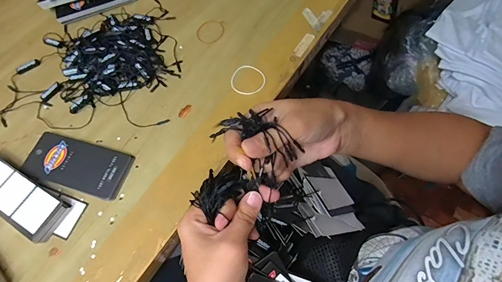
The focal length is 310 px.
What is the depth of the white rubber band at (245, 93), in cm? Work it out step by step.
Opposite edges: (230, 80), (266, 80)
Real size ≈ 4.2 cm
Size in pixels = 266 − 230 = 36 px
Distance = focal length × real size / size in pixels = 310 × 4.2 / 36 = 36.2 cm
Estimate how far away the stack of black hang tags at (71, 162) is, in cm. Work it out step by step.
Opposite edges: (31, 151), (125, 179)
Real size ≈ 10.2 cm
Size in pixels = √((125 − 31)² + (179 − 151)²) = 98 px
Distance = focal length × real size / size in pixels = 310 × 10.2 / 98 = 32.3 cm
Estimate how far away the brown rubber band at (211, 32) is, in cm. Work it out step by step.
Opposite edges: (196, 32), (224, 32)
Real size ≈ 3.7 cm
Size in pixels = 224 − 196 = 28 px
Distance = focal length × real size / size in pixels = 310 × 3.7 / 28 = 41.0 cm
